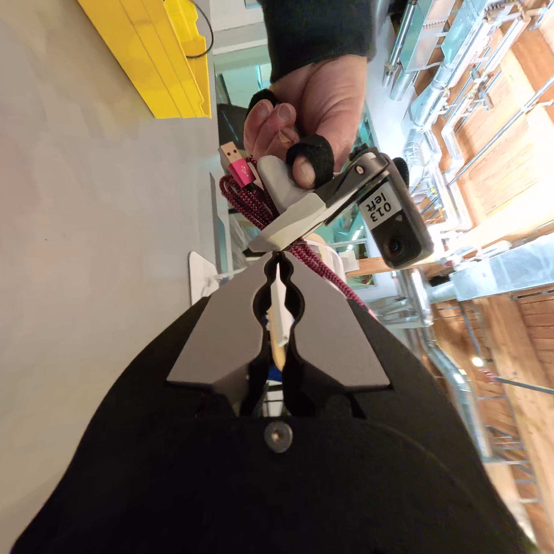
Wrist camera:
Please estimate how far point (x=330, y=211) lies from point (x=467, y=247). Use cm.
276.7

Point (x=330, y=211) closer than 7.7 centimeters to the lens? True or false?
false

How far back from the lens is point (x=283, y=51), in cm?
18.7

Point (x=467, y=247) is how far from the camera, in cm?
225.1

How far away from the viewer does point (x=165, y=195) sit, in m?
0.428

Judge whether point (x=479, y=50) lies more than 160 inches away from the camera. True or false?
false

